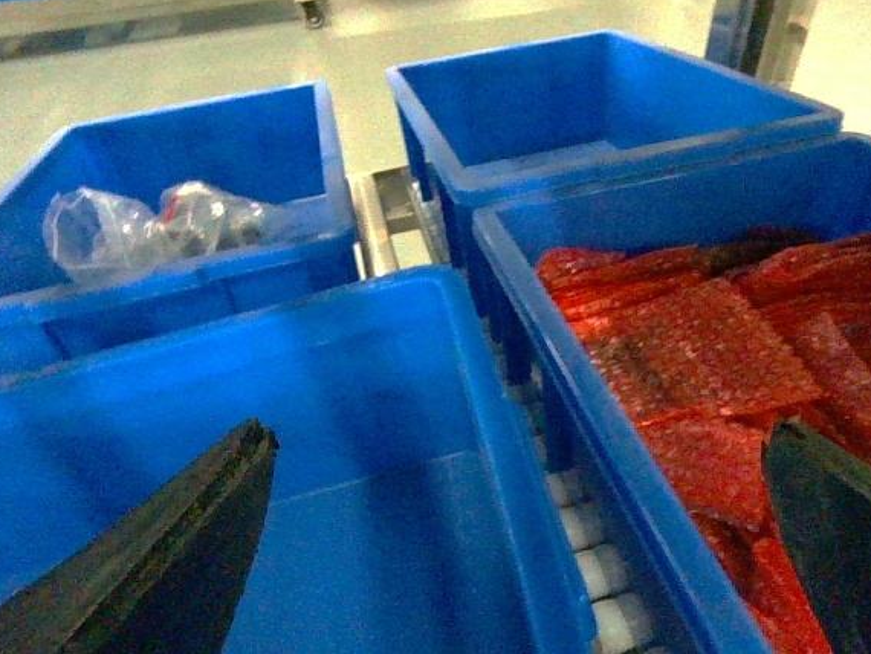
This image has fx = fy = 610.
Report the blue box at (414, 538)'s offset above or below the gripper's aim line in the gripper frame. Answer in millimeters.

The gripper should go 284 millimeters down.

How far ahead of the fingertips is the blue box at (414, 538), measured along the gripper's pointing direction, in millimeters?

Close to 204 millimeters.

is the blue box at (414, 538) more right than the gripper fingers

no

